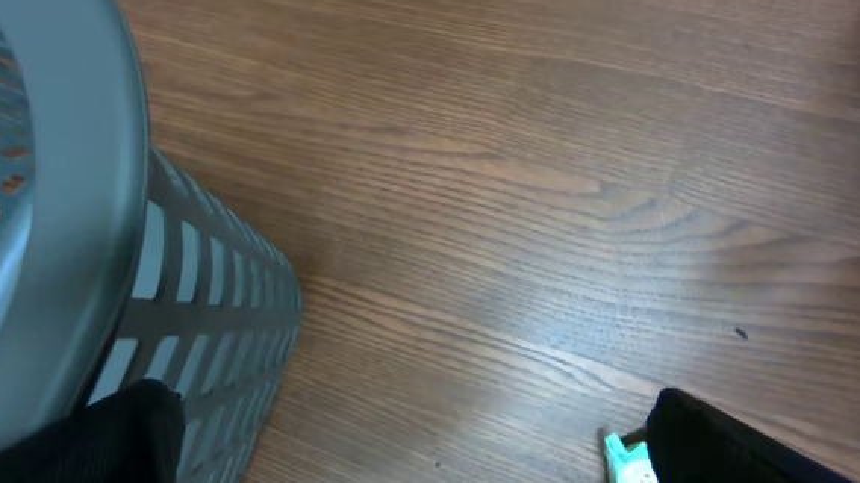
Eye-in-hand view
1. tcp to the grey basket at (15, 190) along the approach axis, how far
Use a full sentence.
Moving straight along its axis, the tool tip reaches the level of the grey basket at (15, 190) after 210 millimeters.
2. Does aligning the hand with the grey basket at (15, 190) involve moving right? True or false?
False.
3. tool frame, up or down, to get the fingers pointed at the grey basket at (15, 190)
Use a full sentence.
For pointing at the grey basket at (15, 190), the required vertical shift in the tool frame is down.
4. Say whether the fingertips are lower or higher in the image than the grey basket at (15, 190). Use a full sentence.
In the image, the fingertips appear lower than the grey basket at (15, 190).
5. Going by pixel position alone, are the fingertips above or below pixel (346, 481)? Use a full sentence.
The fingertips appear above pixel (346, 481) in the photo.
